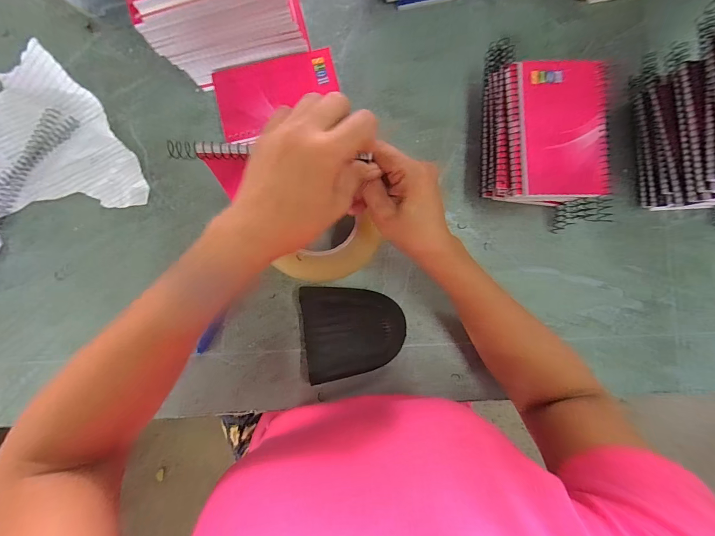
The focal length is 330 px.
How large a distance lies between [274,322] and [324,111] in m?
0.236

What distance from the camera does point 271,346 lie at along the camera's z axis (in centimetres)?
36.5

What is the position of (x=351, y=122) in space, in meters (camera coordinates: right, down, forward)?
(-0.004, -0.089, 0.203)

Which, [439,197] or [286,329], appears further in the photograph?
[286,329]

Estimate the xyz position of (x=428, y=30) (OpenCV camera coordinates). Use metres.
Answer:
(0.084, -0.280, 0.391)

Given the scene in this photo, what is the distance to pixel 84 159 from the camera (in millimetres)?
370

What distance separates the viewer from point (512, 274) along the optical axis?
37.2 cm

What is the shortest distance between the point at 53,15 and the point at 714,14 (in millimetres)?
689

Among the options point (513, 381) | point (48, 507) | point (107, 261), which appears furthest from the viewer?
point (107, 261)

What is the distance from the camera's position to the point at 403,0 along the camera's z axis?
1.280ft

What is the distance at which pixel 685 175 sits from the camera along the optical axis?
33.7cm

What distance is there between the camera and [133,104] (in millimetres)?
378

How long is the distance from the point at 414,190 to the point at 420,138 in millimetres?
164

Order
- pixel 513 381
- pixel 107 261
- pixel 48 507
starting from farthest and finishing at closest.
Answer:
pixel 107 261 > pixel 513 381 > pixel 48 507

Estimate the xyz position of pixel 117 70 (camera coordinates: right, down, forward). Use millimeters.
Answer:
(-278, -228, 382)

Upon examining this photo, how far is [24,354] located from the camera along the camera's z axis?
366mm

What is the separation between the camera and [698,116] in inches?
12.78

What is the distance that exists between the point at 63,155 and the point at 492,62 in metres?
0.485

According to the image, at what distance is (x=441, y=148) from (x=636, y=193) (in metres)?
0.234

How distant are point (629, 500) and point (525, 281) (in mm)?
214

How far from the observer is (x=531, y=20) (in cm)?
40.1

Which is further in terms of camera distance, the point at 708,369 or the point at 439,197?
the point at 708,369

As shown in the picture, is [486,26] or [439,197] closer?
[439,197]
